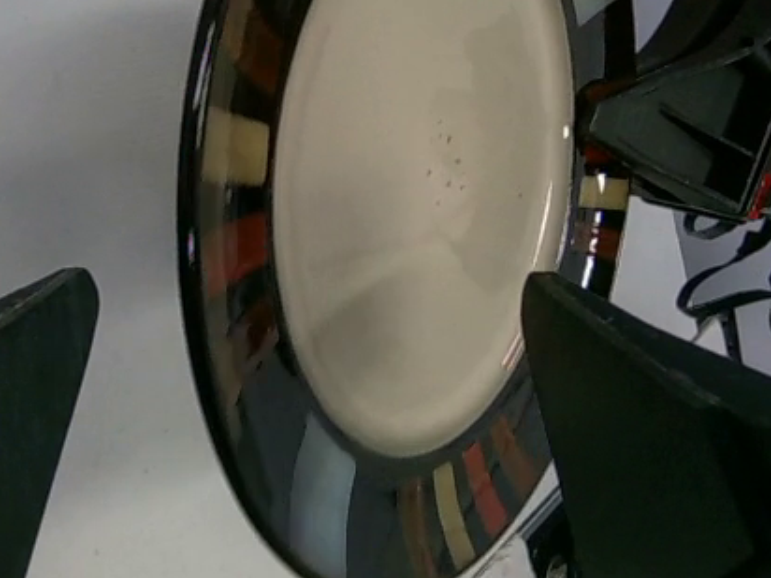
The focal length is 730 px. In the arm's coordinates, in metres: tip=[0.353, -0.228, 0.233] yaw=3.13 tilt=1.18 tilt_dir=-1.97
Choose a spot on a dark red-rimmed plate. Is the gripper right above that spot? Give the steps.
Dark red-rimmed plate: pixel (377, 526)
Going straight down, the gripper lands at: (295, 283)
Offset right in the image ≈ 0.032 m
Offset up in the image ≈ -0.056 m
Image right, in the arm's axes = (cos(yaw), sin(yaw)) = (cos(3.13), sin(3.13)) = (-1.000, 0.012)
Image up, in the arm's axes = (-sin(yaw), cos(yaw)) = (-0.012, -1.000)
Move = offset right · image right + offset up · image up = 0.032 · (-1.000, 0.012) + (-0.056) · (-0.012, -1.000) = (-0.031, 0.056) m
Goal = tip + move = (0.353, -0.228) + (-0.031, 0.056) = (0.322, -0.172) m
Length of the move = √((-0.031)² + 0.056²) = 0.064 m
Lined up (within 0.02 m)? 0.064 ≥ 0.02, so no
